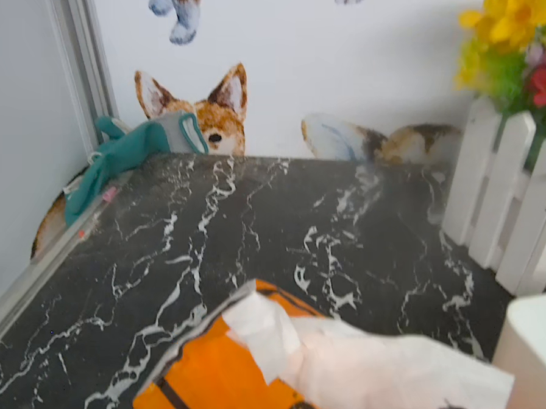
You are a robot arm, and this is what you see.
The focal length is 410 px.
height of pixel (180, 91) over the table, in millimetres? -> 69 millimetres
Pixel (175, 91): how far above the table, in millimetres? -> 69 millimetres
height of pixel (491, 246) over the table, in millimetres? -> 21 millimetres
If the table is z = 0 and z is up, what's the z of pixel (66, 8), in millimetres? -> 171 millimetres
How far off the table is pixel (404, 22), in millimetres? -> 137 millimetres
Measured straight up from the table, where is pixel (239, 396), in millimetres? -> 78 millimetres
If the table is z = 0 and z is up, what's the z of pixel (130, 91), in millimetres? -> 69 millimetres
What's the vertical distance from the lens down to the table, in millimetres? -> 232 millimetres
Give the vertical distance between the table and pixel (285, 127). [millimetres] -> 25 millimetres
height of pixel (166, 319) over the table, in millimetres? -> 0 millimetres
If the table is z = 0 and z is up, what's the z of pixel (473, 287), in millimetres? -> 0 millimetres
